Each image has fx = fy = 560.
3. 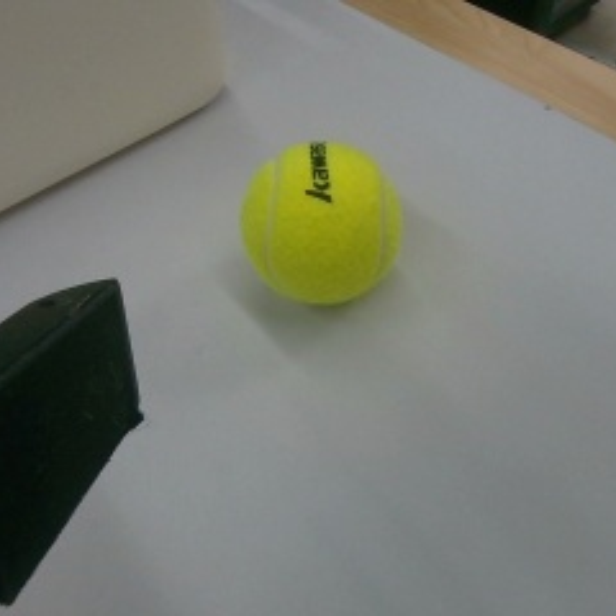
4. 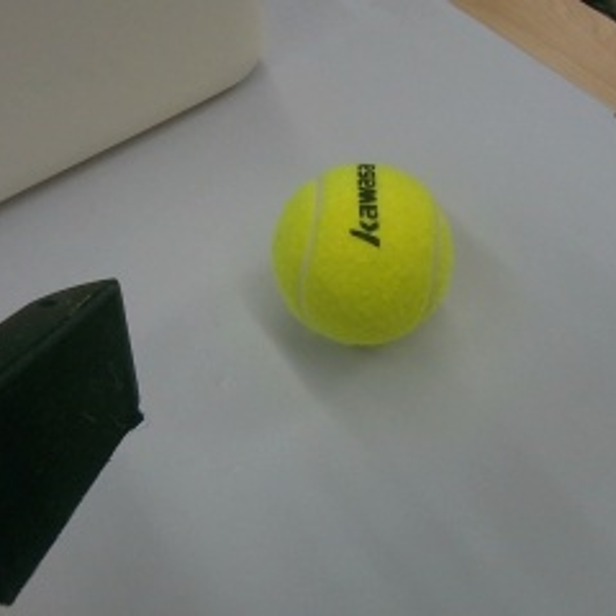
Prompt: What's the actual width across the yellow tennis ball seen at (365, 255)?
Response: About 6.2cm

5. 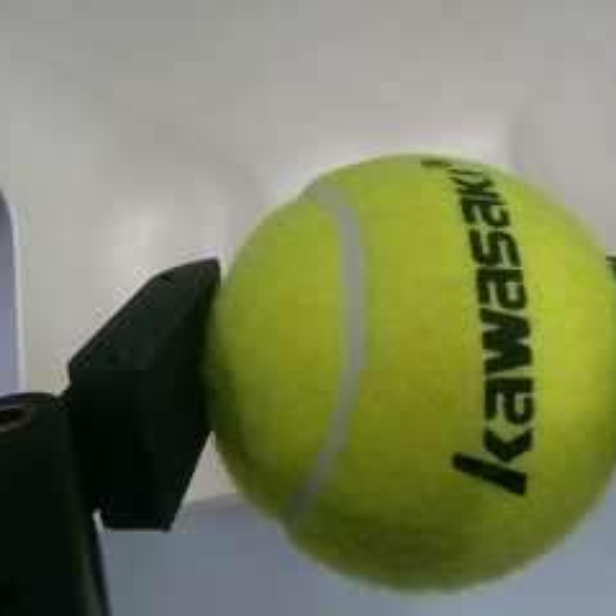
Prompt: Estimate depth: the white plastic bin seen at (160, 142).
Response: About 27.3cm

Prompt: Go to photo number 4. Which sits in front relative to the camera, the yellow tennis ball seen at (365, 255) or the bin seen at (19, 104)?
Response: The yellow tennis ball

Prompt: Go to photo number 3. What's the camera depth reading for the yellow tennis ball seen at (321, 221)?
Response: About 20.4cm

